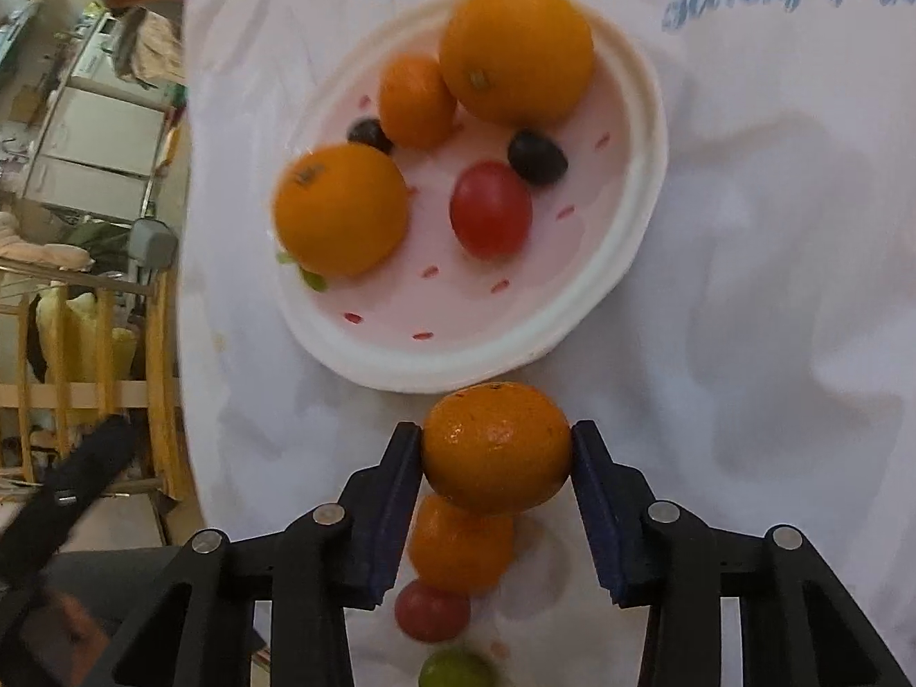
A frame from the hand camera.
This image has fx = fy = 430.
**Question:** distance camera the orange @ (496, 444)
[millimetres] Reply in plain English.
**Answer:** The orange @ (496, 444) sits 104 millimetres from the camera.

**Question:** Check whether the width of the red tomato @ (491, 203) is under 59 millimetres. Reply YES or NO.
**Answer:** YES

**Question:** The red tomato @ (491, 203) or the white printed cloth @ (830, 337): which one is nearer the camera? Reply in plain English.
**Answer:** Weighing the red tomato @ (491, 203) against the white printed cloth @ (830, 337) for camera distance, the nearer is the white printed cloth.

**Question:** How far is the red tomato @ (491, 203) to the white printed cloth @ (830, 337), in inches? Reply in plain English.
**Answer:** The distance of the red tomato @ (491, 203) from the white printed cloth @ (830, 337) is about 5.0 inches.

